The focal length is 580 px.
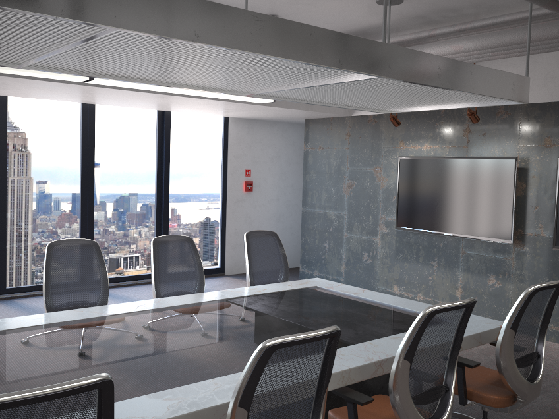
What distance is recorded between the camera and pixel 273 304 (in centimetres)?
434

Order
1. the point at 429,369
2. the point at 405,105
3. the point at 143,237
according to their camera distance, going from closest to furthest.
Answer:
the point at 429,369
the point at 405,105
the point at 143,237

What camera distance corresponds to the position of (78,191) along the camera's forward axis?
7.90 metres

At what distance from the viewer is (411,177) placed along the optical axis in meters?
7.48

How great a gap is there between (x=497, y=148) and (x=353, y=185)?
2.26m

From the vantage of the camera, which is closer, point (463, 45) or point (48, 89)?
point (463, 45)

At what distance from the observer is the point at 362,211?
27.2 ft

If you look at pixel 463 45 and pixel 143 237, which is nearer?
pixel 463 45

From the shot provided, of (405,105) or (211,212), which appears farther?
(211,212)

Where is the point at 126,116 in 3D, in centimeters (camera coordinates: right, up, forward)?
(-218, 132, 827)

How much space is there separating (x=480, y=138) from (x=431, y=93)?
3039 millimetres

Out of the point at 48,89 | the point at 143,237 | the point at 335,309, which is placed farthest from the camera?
the point at 143,237

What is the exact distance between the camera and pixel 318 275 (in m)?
9.03

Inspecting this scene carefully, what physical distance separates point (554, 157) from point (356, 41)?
155 inches

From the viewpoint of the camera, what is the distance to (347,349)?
3.31 meters

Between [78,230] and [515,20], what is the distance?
5.91m

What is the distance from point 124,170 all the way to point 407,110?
15.0ft

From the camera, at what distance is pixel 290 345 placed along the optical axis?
2.09 meters

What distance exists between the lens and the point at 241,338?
3.46 metres

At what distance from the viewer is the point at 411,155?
25.0 ft

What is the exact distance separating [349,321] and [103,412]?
2.43m

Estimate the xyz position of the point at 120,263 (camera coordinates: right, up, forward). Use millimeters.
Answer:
(-2287, -775, 8386)

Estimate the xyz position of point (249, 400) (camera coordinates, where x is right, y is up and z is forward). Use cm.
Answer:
(-11, -69, 213)
